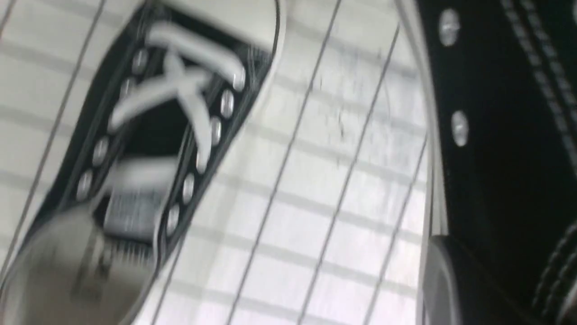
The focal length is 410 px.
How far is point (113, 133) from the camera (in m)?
0.20
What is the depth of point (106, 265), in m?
0.25
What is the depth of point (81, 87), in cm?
26.0
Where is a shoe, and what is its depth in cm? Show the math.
Pixel: (181, 82)
Edge pixels: (74, 131), (204, 190)
Span in the image = sqrt((204 - 74)**2 + (190 - 131)**2) = 143 px
Physical span ~ 7.5 cm
Distance from the camera = focal length * physical span / span in the image = 410 * 7.5 / 143 = 21.5 cm
